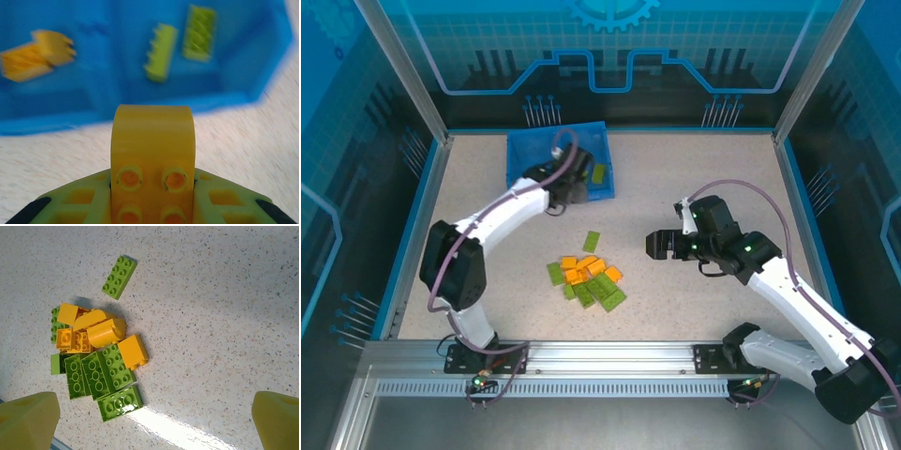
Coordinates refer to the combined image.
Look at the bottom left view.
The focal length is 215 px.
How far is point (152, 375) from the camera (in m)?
0.292
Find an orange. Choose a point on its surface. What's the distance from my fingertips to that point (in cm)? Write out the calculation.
Where the fingertips would meet: at (154, 402), depth ≈ 9.3 cm
Orange: at (93, 331), depth ≈ 30.3 cm
Ahead = object depth - fingertip depth = 30.3 - 9.3 = 21.0 cm
Right of the fingertips ≈ -8.3 cm
Down from the fingertips ≈ -2.2 cm
Distance = √(ahead² + right² + down²) = √(21.0² + (-8.3)² + (-2.2)²) = 22.7 cm
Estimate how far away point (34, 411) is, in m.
0.075
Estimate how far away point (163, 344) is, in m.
0.292
